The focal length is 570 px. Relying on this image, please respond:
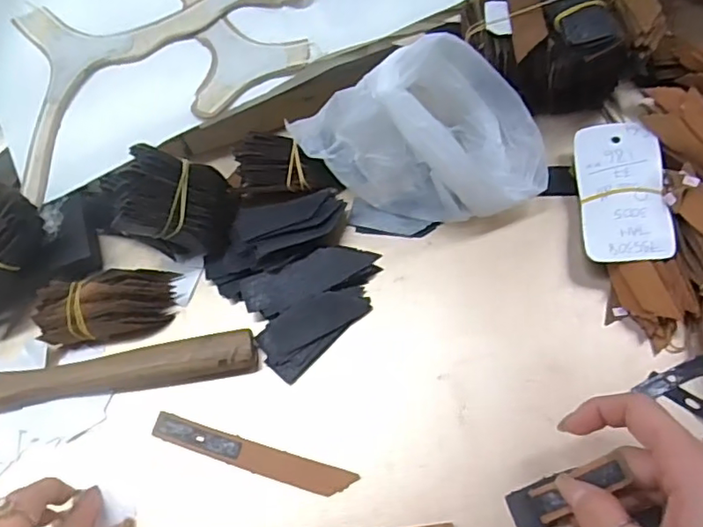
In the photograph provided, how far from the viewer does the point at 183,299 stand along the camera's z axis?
390mm

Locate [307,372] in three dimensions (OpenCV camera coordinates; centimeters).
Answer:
(-2.8, 6.9, 36.4)

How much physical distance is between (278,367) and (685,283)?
25.3 cm

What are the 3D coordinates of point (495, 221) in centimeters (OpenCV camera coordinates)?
(10.0, -2.9, 39.8)

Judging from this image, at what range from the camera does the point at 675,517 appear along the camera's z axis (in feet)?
0.81

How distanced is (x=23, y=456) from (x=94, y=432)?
0.151ft

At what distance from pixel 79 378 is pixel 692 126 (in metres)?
0.43

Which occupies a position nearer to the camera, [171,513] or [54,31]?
[171,513]

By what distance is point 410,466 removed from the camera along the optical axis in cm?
33.4

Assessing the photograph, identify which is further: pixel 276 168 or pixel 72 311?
pixel 276 168

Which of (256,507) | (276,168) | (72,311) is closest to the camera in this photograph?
(256,507)

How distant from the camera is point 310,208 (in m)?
0.39

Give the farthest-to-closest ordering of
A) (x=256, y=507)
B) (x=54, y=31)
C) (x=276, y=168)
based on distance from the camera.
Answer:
(x=54, y=31) → (x=276, y=168) → (x=256, y=507)

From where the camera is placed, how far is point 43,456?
1.157 ft

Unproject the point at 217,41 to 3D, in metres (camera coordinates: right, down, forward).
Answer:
(-0.102, -0.168, 0.435)

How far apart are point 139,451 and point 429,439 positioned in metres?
0.17

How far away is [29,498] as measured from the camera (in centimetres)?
29.3

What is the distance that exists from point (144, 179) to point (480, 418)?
25.2cm

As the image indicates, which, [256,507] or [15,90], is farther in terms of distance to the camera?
[15,90]

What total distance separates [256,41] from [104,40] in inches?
4.80

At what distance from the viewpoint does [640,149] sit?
38.3 centimetres

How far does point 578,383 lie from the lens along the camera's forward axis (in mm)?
341

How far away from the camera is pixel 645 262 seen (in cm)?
35.3
